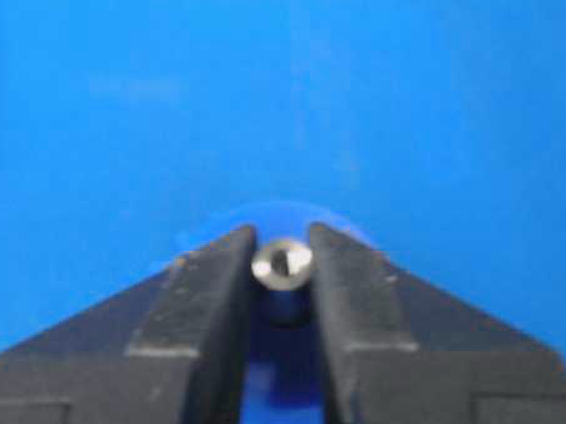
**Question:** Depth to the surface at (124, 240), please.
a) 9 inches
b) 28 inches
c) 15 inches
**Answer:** a) 9 inches

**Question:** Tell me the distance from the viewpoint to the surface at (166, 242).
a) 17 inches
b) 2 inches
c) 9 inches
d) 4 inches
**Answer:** c) 9 inches

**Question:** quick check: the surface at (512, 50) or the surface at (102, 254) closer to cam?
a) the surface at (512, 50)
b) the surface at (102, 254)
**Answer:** b) the surface at (102, 254)

